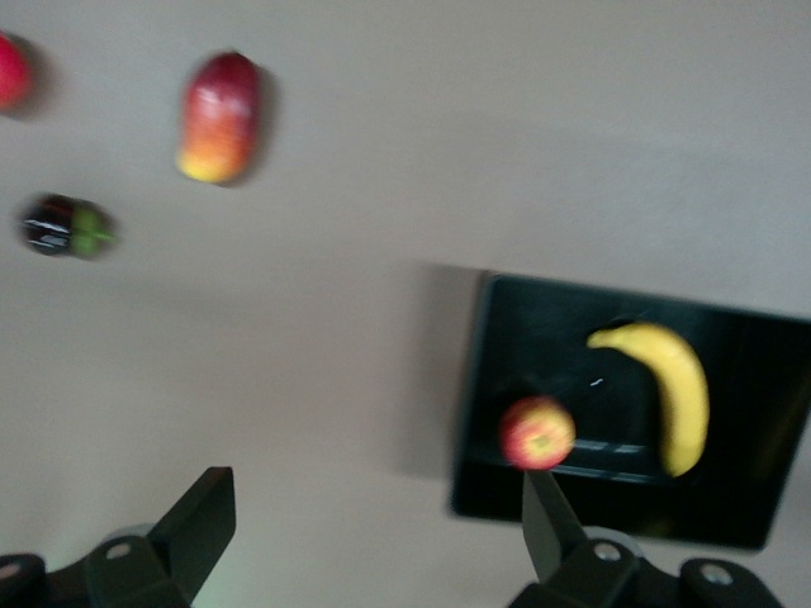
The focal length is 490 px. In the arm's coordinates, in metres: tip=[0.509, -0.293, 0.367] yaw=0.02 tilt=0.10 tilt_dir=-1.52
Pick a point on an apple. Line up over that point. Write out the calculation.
Apple: at (536, 427)
Spot straight below the gripper: (398, 303)
Error right in the image ≈ 0.135 m
Error up in the image ≈ -0.115 m
Image right, in the arm's axes = (cos(yaw), sin(yaw)) = (cos(0.02), sin(0.02)) = (1.000, 0.020)
Image up, in the arm's axes = (-sin(yaw), cos(yaw)) = (-0.020, 1.000)
Move = error right × image right + error up × image up = 0.135 × (1.000, 0.020) + (-0.115) × (-0.020, 1.000) = (0.137, -0.112) m
New position = tip + move = (0.509, -0.293) + (0.137, -0.112) = (0.646, -0.405) m
Distance to move = √(0.137² + (-0.112)²) = 0.177 m
Lined up before the move (within 0.02 m)? 0.177 ≥ 0.02, so no
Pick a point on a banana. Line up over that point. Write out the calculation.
Banana: at (657, 347)
Spot straight below the gripper: (398, 303)
Error right in the image ≈ 0.264 m
Error up in the image ≈ -0.043 m
Image right, in the arm's axes = (cos(yaw), sin(yaw)) = (cos(0.02), sin(0.02)) = (1.000, 0.020)
Image up, in the arm's axes = (-sin(yaw), cos(yaw)) = (-0.020, 1.000)
Move = error right × image right + error up × image up = 0.264 × (1.000, 0.020) + (-0.043) × (-0.020, 1.000) = (0.265, -0.038) m
New position = tip + move = (0.509, -0.293) + (0.265, -0.038) = (0.774, -0.331) m
Distance to move = √(0.265² + (-0.038)²) = 0.268 m
Lined up before the move (within 0.02 m)? 0.268 ≥ 0.02, so no
